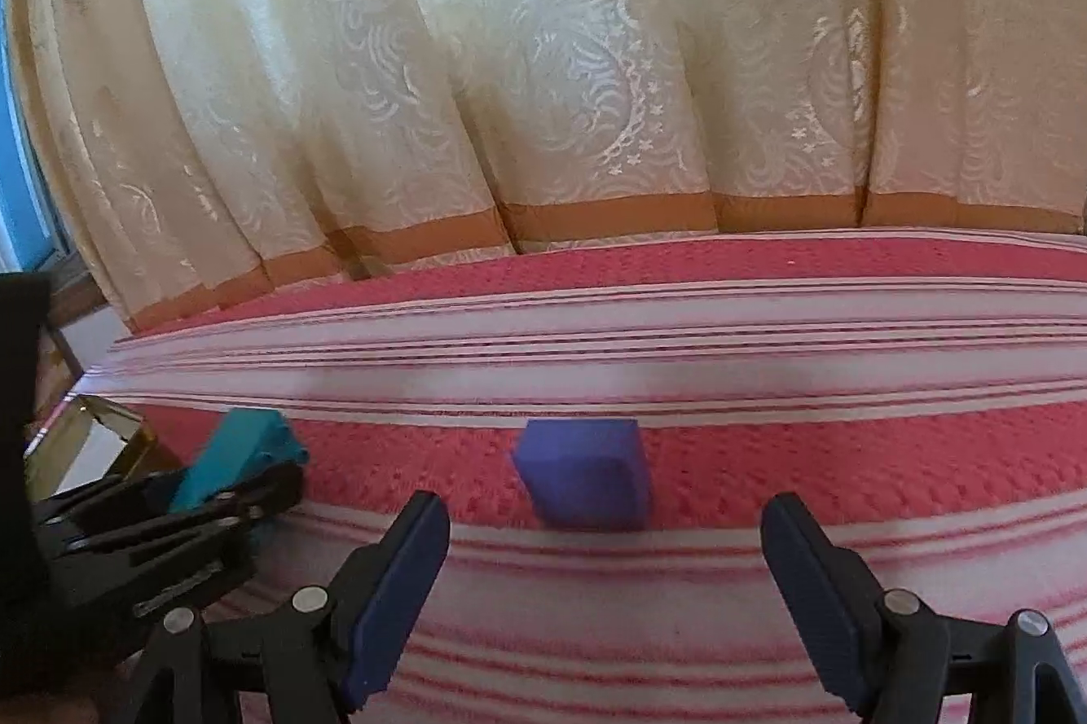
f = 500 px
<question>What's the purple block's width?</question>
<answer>42 mm.</answer>
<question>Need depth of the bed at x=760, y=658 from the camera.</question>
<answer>126 mm.</answer>
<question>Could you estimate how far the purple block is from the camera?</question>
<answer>154 mm.</answer>
